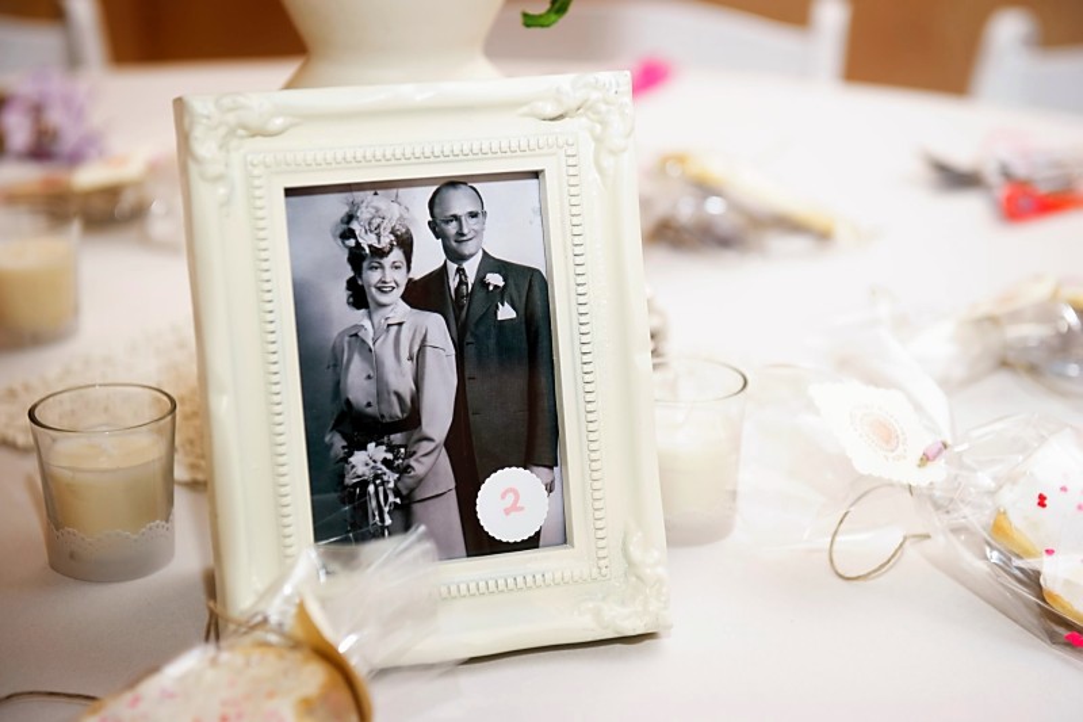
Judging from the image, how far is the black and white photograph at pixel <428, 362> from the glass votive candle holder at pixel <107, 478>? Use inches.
Looks like 5.5 inches.
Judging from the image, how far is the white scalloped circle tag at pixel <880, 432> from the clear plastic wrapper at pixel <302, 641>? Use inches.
Looks like 9.7 inches.
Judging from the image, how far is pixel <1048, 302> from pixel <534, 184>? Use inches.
Looks like 13.6 inches.
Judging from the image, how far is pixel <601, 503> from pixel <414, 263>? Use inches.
Looks like 4.3 inches.
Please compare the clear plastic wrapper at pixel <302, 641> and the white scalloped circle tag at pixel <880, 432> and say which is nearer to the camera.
The clear plastic wrapper, by the look of it.
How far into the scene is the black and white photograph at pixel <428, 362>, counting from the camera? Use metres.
0.608 metres from the camera.
